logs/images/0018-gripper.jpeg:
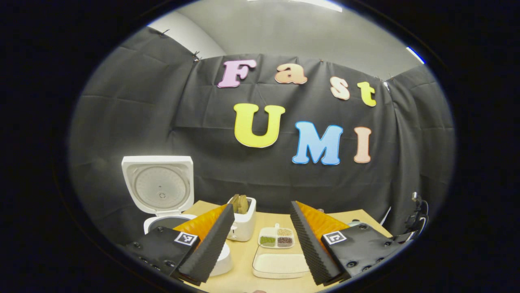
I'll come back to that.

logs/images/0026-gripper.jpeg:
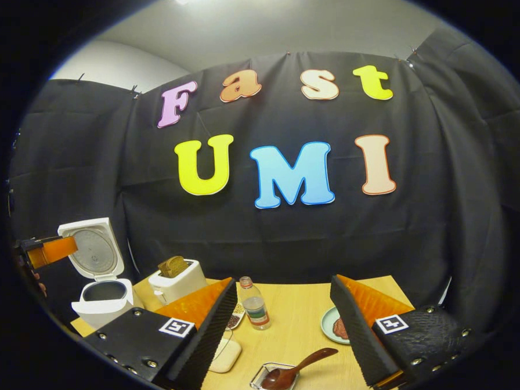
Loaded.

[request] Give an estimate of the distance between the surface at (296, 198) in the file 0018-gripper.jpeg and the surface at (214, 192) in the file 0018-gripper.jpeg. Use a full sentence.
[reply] Measured in 3D, the distance from the surface at (296, 198) in the file 0018-gripper.jpeg to the surface at (214, 192) in the file 0018-gripper.jpeg is 61.5 cm.
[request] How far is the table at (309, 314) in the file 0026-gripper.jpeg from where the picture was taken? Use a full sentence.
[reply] In camera coordinates, the table at (309, 314) in the file 0026-gripper.jpeg has a depth of 44.6 cm.
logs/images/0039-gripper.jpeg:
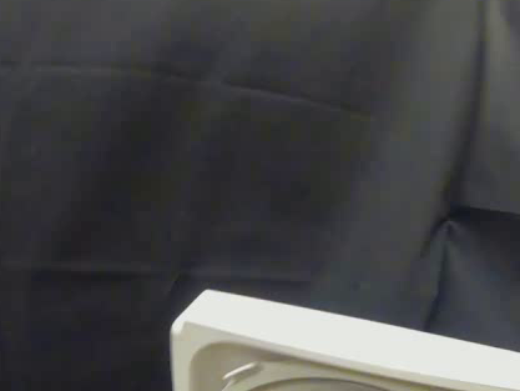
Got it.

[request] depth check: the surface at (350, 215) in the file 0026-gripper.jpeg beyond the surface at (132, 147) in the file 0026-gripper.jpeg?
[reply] No
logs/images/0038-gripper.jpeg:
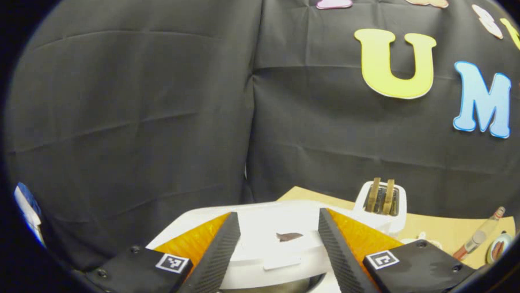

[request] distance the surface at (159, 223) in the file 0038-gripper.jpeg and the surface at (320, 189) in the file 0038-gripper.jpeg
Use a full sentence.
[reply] The 3D distance between the surface at (159, 223) in the file 0038-gripper.jpeg and the surface at (320, 189) in the file 0038-gripper.jpeg comes to 82.0 cm.
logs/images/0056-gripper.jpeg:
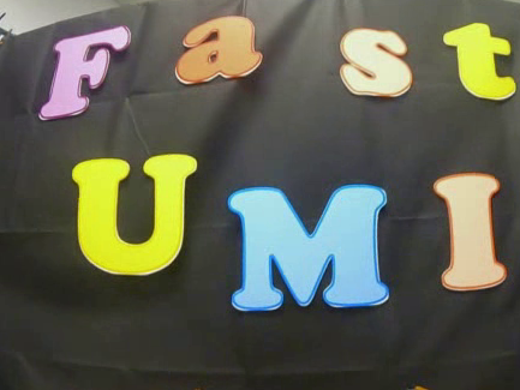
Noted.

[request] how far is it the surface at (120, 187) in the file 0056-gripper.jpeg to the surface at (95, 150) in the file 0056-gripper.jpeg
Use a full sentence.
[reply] Between the surface at (120, 187) in the file 0056-gripper.jpeg and the surface at (95, 150) in the file 0056-gripper.jpeg, the distance is 14.3 cm.
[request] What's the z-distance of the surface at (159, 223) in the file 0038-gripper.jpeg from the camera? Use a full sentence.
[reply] Looking through the camera, the surface at (159, 223) in the file 0038-gripper.jpeg is about 74.6 cm away.
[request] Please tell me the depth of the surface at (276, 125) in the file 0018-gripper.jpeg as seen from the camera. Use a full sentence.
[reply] The camera sees the surface at (276, 125) in the file 0018-gripper.jpeg at a depth of 87.0 cm.
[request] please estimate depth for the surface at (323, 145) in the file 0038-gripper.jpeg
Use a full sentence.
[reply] The z-distance from the camera to the surface at (323, 145) in the file 0038-gripper.jpeg is 77.1 cm.
